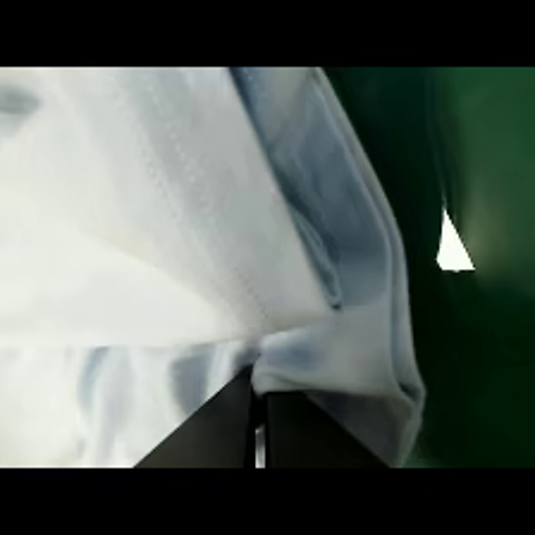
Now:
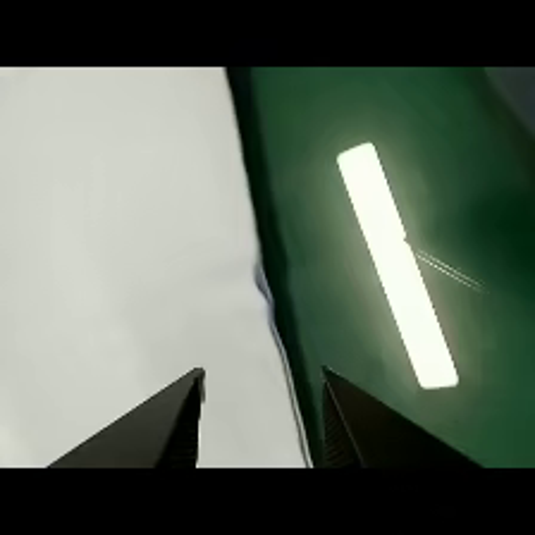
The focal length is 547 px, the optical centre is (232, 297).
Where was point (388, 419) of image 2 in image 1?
on the gripper
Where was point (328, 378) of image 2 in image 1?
on the gripper
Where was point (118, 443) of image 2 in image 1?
on the gripper
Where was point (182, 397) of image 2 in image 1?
on the gripper
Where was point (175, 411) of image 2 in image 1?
on the gripper
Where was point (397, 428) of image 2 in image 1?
on the gripper
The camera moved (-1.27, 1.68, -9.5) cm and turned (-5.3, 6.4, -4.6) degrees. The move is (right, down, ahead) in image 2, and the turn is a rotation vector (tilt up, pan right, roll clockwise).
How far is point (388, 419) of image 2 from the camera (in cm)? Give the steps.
Same point in image 1: it moves with the camera, so can't triangulate
Estimated depth ≈ 12.6 cm
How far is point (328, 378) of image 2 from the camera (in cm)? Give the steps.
Same point in image 1: it moves with the camera, so can't triangulate
Estimated depth ≈ 15.6 cm
